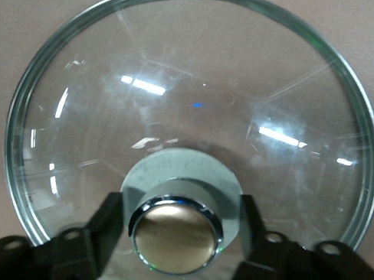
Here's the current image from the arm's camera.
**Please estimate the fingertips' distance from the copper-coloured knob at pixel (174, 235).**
2.5 centimetres

